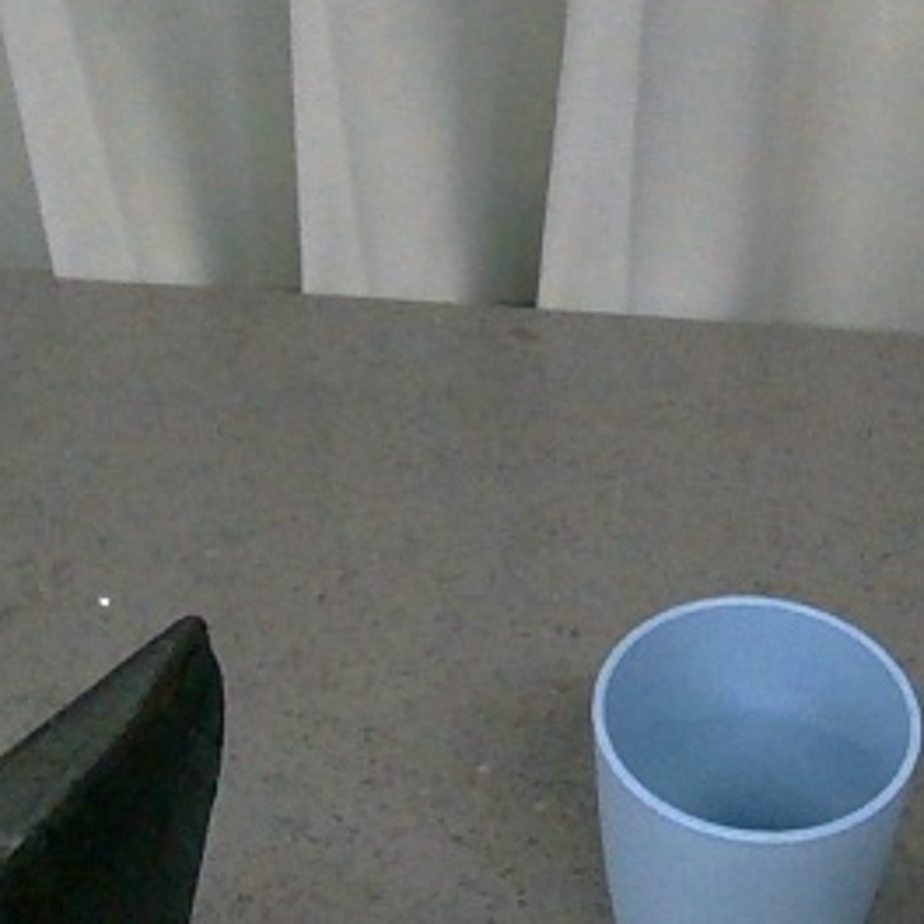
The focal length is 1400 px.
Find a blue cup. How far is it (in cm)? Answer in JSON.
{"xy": [750, 719], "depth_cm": 38.1}
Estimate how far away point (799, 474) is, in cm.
59.3
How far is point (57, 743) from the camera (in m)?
0.082
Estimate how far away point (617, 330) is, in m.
0.694
